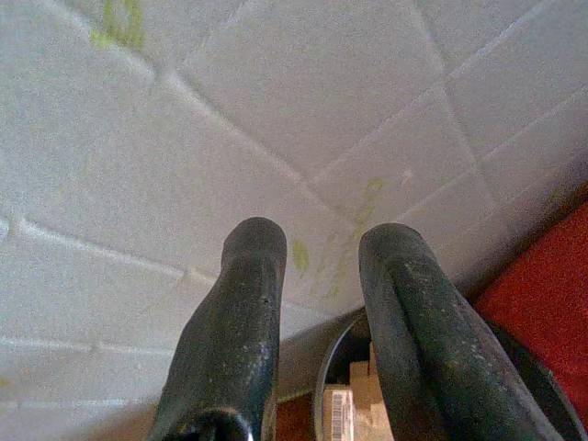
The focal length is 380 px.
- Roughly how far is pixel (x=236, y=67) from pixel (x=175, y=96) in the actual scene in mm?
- about 31 mm
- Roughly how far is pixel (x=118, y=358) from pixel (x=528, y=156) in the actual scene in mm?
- about 398 mm
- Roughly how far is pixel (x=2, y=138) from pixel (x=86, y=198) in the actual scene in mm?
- about 46 mm
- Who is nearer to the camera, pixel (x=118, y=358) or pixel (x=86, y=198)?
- pixel (x=86, y=198)
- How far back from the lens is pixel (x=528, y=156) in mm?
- about 311 mm
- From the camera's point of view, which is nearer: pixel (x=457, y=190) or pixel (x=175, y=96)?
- pixel (x=175, y=96)
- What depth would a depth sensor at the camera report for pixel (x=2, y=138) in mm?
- about 156 mm
